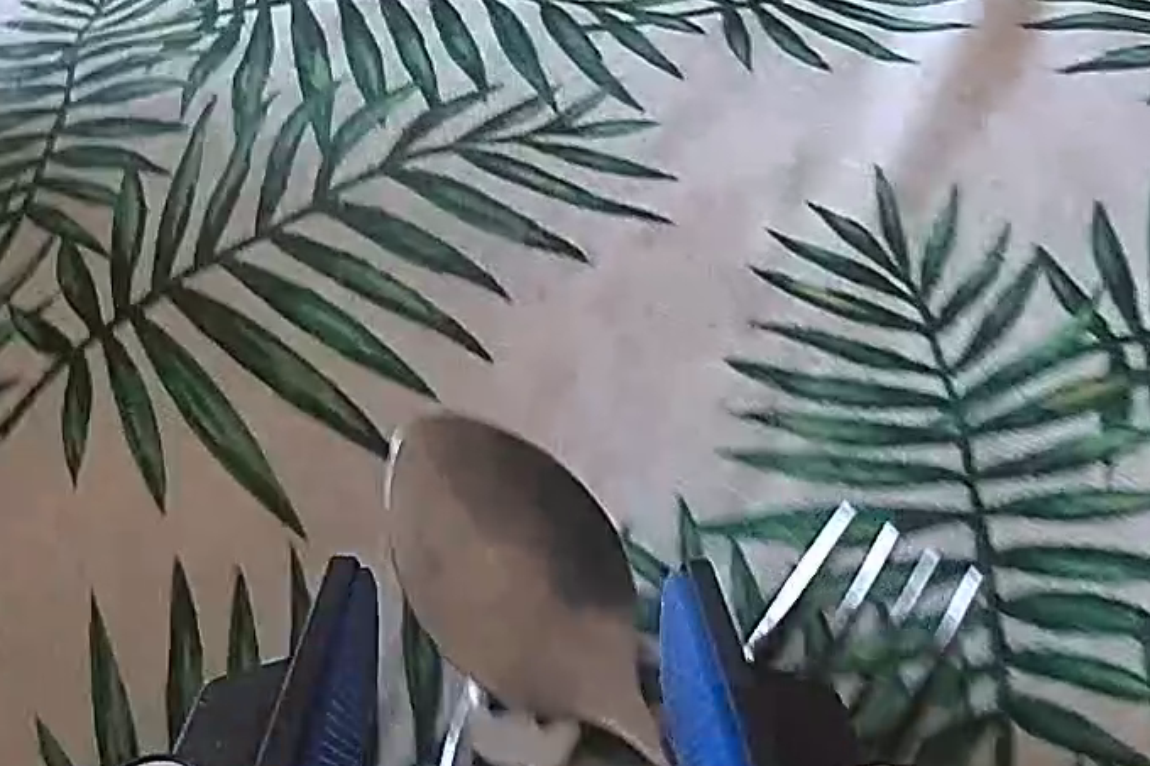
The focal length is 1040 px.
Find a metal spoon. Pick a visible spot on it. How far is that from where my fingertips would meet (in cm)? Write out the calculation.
Where the fingertips would meet: at (526, 623), depth ≈ 12.9 cm
Metal spoon: at (509, 565), depth ≈ 13.3 cm
Forward = object depth - fingertip depth = 13.3 - 12.9 = 0.4 cm
Right of the fingertips ≈ -0.2 cm
Down from the fingertips ≈ -0.7 cm
Total distance = √(forward² + right² + down²) = √(0.4² + (-0.2)² + (-0.7)²) = 0.8 cm
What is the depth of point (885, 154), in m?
0.185
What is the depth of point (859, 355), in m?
0.161
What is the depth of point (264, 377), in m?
0.173
